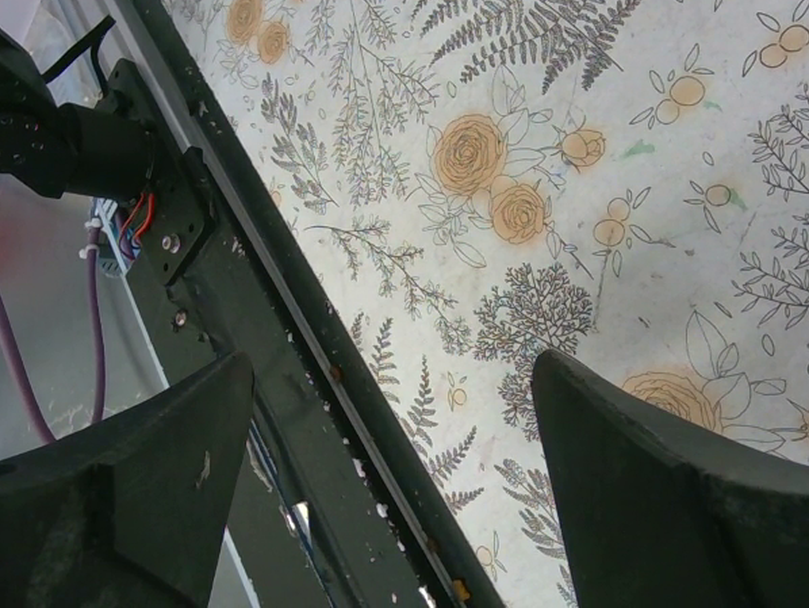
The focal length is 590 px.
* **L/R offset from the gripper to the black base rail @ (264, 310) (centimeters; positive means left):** 8.1
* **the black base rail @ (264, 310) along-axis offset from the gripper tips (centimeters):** 14.4
